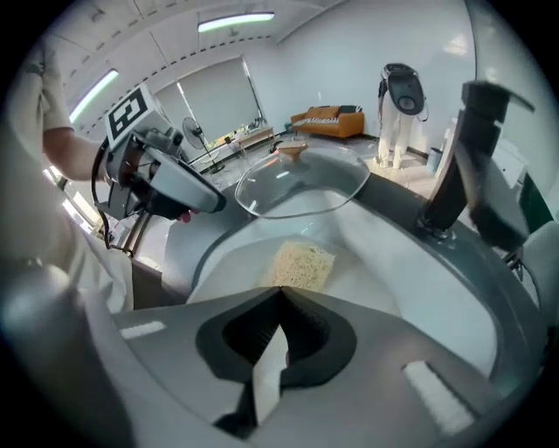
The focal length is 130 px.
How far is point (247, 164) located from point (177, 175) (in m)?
2.86

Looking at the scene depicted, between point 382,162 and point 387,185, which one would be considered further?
point 382,162

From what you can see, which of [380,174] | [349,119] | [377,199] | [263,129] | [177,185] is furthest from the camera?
[263,129]

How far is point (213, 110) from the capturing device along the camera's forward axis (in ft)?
8.48

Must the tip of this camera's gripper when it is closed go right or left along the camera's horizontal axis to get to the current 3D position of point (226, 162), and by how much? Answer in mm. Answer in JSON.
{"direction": "left", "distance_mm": 1505}

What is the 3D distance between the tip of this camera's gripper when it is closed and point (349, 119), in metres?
2.81

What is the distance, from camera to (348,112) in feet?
6.51

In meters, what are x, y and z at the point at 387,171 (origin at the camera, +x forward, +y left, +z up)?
(1.353, -1.331, 0.650)

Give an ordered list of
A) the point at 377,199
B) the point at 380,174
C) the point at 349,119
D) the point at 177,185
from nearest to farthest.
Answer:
the point at 177,185 → the point at 377,199 → the point at 380,174 → the point at 349,119

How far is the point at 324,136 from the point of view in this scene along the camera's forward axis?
8.523ft

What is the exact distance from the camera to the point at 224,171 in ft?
9.32

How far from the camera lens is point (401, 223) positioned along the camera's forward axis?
0.540 ft

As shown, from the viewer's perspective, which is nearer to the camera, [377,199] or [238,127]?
[377,199]

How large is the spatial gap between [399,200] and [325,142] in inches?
108.19

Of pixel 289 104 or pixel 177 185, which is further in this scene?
pixel 289 104

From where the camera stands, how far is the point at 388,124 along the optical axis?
1024mm

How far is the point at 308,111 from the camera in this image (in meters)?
2.72

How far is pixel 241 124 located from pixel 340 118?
270.7 cm

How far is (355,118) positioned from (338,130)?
42.2cm

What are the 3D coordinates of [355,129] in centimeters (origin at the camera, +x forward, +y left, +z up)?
(199.0, -135.9, 172.9)

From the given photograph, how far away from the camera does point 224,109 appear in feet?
8.81

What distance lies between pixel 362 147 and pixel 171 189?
260.6cm

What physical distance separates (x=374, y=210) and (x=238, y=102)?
167.97 inches

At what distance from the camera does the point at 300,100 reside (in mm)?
2839

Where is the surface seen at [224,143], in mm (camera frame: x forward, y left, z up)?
(3275, 1641, 2239)

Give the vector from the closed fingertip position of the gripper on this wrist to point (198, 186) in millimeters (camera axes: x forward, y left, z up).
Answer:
(19, 83, 91)
